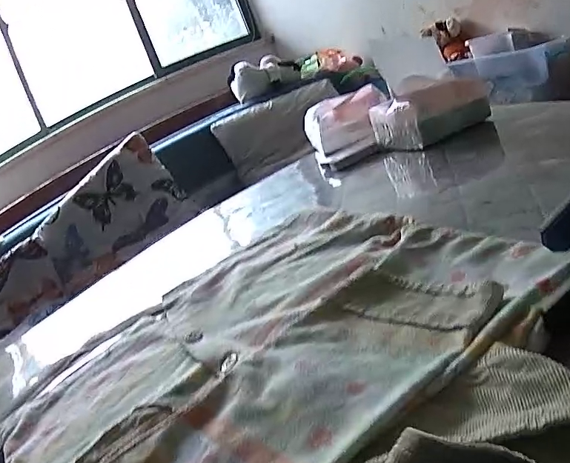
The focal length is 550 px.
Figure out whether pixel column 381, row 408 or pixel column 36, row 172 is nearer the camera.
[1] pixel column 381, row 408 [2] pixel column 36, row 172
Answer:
1
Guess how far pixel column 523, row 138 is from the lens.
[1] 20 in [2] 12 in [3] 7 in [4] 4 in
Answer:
1
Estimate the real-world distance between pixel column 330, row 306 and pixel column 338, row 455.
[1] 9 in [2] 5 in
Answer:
2
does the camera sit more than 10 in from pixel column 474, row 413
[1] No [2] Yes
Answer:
1
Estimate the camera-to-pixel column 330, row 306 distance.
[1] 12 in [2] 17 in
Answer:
1
